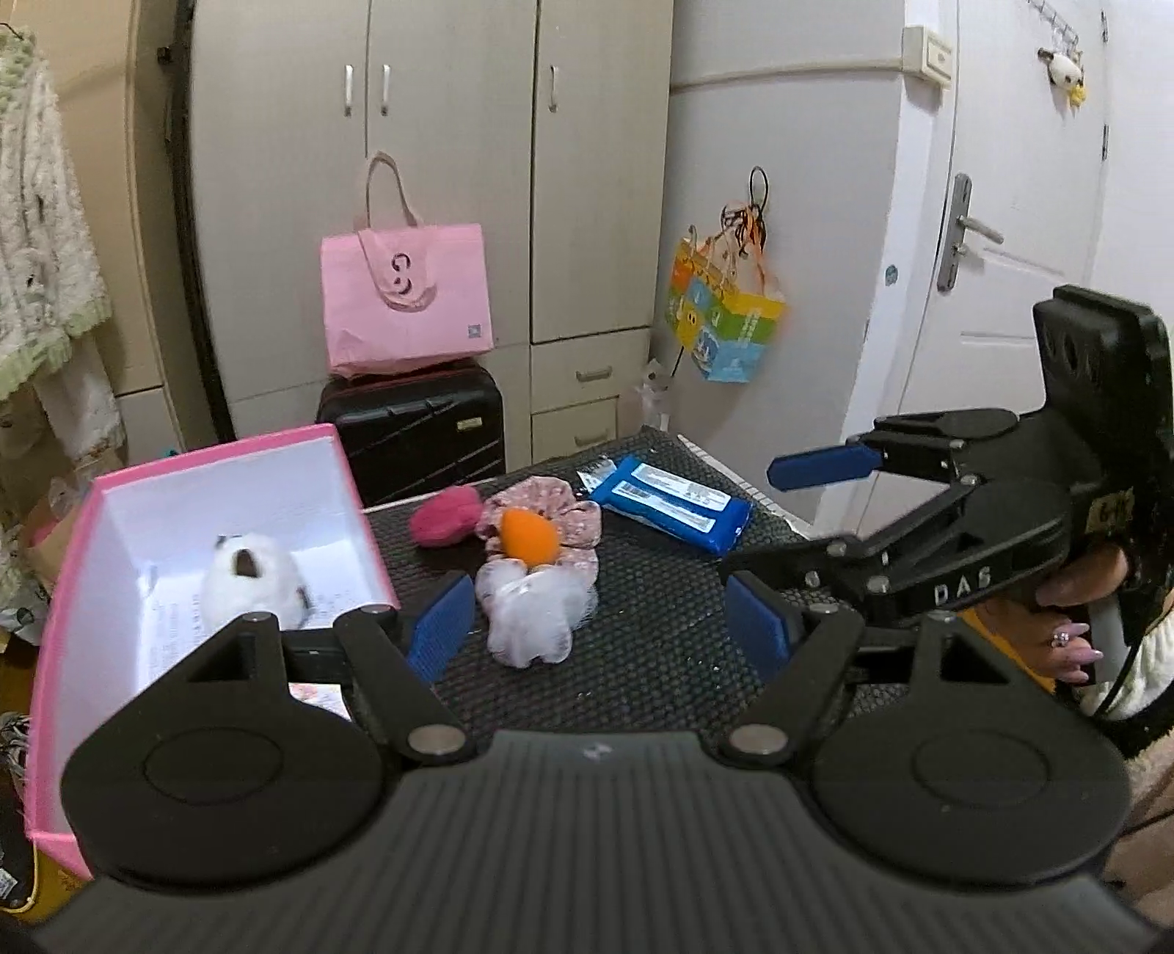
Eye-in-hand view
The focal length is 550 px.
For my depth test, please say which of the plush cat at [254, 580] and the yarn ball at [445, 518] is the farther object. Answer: I'd go with the yarn ball.
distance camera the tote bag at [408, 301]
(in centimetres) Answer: Roughly 93.9 centimetres from the viewpoint.
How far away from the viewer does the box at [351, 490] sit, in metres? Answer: Depth: 0.307 metres.
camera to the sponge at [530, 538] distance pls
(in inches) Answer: Estimated at 14.8 inches.
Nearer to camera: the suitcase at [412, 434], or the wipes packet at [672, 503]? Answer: Pretty sure it's the wipes packet.
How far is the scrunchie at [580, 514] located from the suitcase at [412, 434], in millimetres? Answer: Close to 626 millimetres.
